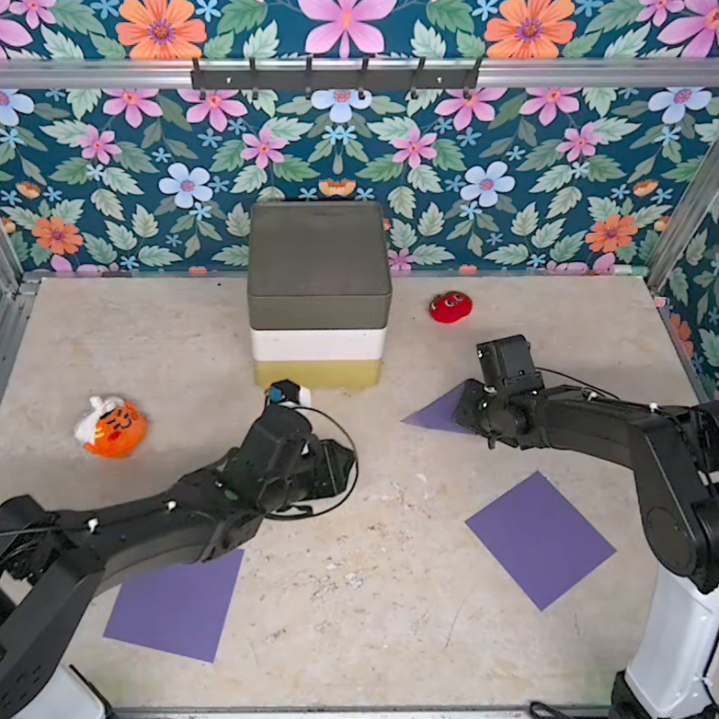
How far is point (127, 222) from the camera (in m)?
1.176
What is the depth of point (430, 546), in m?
0.910
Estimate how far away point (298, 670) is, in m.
0.813
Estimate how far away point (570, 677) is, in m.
0.810
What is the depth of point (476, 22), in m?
0.911
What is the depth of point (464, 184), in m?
1.120
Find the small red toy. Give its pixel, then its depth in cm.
(449, 308), 113.8 cm
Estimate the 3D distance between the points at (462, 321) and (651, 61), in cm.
46.9
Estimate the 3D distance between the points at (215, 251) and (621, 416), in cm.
78.6
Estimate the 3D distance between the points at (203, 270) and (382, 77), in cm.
49.4
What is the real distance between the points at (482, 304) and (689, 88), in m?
0.443
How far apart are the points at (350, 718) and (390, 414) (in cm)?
43.7
